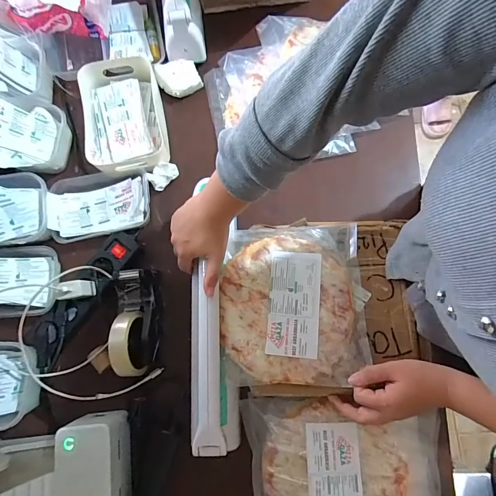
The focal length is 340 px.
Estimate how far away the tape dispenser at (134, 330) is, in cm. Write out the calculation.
Edge pixels: (141, 269), (129, 377)
True span ≈ 17.3 cm
Apparent span = √((141 − 129)² + (377 − 269)²) = 109 px
Distance from the camera = focal length × true span ÷ apparent span = 340 × 17.3 ÷ 109 = 54.0 cm
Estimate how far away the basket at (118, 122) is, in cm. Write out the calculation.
Edge pixels: (115, 59), (130, 173)
True span ≈ 21.6 cm
Apparent span = √((130 − 115)² + (173 − 59)²) = 115 px
Distance from the camera = focal length × true span ÷ apparent span = 340 × 21.6 ÷ 115 = 63.9 cm
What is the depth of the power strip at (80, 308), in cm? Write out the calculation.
Edge pixels: (132, 233), (37, 367)
True span ≈ 27.3 cm
Apparent span = √((132 − 37)² + (367 − 233)²) = 164 px
Distance from the camera = focal length × true span ÷ apparent span = 340 × 27.3 ÷ 164 = 56.6 cm
